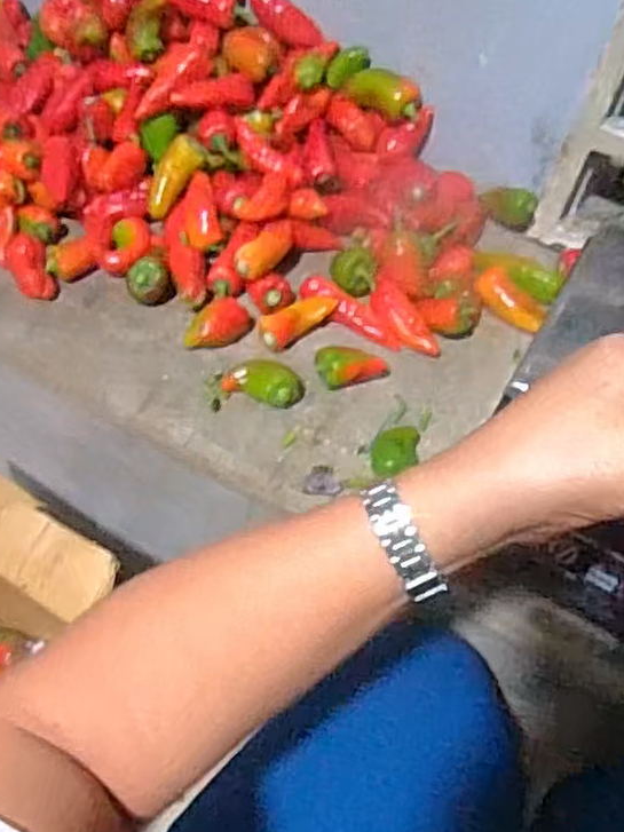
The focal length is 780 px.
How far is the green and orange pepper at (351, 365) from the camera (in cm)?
67.8
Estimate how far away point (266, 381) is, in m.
0.654
